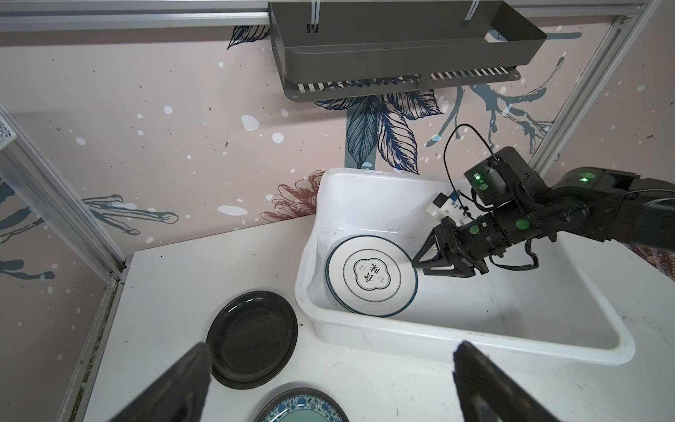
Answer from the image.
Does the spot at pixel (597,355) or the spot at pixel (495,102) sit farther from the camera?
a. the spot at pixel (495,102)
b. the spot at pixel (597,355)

a.

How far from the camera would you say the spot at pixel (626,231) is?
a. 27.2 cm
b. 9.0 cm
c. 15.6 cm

a.

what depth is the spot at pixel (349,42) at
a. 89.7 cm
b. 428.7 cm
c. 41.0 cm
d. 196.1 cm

c.

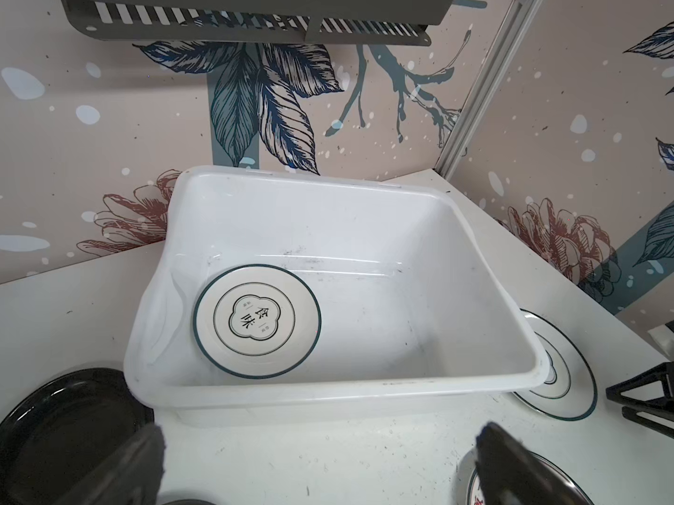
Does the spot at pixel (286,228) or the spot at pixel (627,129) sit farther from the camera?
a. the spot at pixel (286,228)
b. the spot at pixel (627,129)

b.

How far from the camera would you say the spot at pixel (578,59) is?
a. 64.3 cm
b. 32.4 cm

a.

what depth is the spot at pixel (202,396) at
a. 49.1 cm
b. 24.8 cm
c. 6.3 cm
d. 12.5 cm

b.

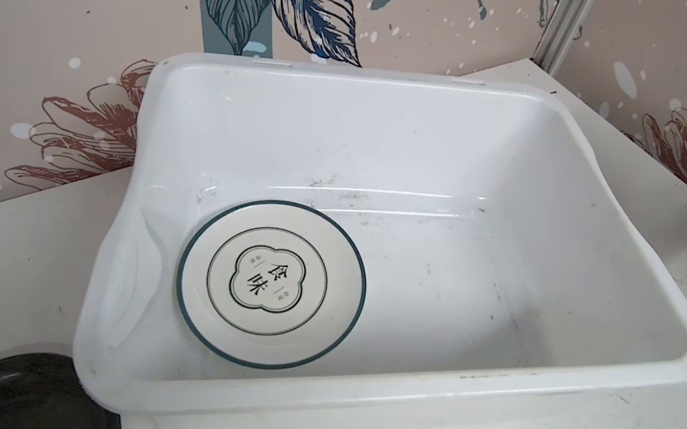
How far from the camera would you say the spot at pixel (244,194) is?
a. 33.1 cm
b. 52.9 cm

b.

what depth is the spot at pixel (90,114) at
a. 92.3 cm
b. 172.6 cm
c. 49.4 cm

c.

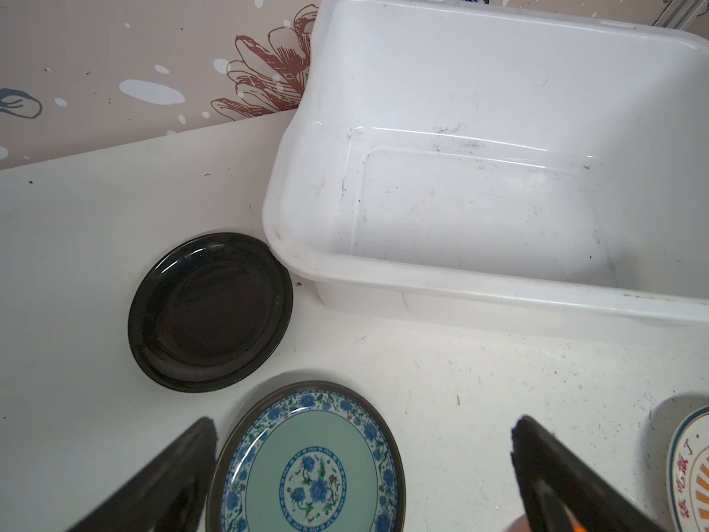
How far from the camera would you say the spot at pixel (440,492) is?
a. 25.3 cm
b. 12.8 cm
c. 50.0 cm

a.

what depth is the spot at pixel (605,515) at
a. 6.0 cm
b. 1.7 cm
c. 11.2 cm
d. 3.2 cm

a.

